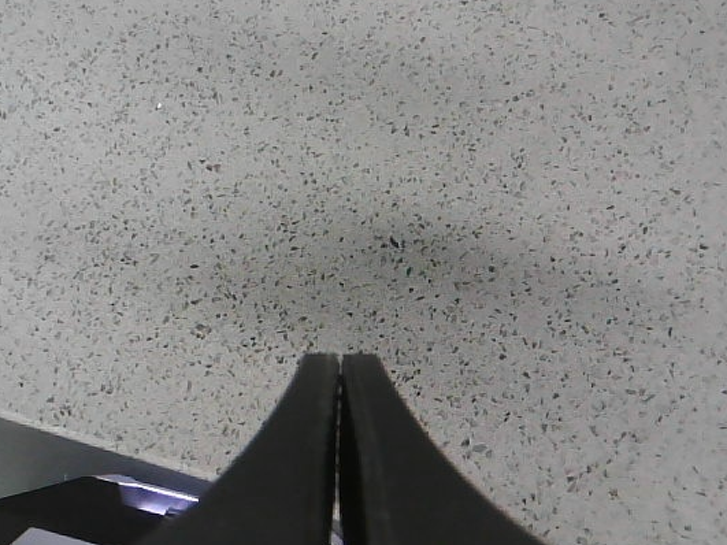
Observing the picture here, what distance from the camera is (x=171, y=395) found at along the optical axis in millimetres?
257

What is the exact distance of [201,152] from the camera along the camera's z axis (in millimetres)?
283

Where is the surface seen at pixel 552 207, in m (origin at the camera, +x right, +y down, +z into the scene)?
(0.075, -0.026, 0.272)

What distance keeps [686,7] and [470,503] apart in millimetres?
290

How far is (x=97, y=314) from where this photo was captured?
26.6 cm

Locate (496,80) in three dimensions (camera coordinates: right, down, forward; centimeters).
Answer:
(5.7, -8.2, 28.8)

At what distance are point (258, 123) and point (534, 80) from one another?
0.392 feet

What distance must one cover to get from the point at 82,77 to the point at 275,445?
26.3 cm

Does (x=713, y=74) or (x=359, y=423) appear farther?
(x=713, y=74)

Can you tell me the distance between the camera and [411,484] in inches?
3.01

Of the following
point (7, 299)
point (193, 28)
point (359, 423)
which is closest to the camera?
point (359, 423)

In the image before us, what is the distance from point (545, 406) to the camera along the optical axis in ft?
0.824

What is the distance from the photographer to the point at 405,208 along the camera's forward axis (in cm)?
27.4

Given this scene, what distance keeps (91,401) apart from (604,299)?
199 millimetres

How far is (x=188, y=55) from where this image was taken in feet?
0.972

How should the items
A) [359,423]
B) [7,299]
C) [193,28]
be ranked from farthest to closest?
[193,28] > [7,299] > [359,423]

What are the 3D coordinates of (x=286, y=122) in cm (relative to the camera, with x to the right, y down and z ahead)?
(-3.3, -6.4, 28.6)

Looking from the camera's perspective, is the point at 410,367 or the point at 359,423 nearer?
the point at 359,423

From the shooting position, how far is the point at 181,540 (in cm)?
6.3

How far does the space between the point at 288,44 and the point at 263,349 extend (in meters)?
0.136

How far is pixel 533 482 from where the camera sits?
0.802 feet

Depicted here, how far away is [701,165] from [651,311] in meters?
0.065
